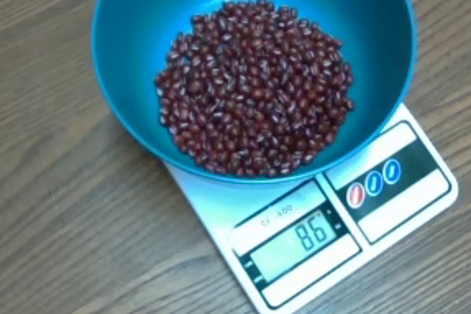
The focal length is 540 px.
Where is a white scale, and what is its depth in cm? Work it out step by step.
Location: (297, 230)
Edges: (219, 247), (417, 124)
Span in the image = √((417 − 219)² + (247 − 124)²) = 233 px
Actual span ≈ 15.1 cm
Distance = focal length × actual span / span in the image = 540 × 15.1 / 233 = 35.0 cm
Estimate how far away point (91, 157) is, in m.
0.362
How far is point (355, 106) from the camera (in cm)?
32.5
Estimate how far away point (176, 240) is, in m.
0.346
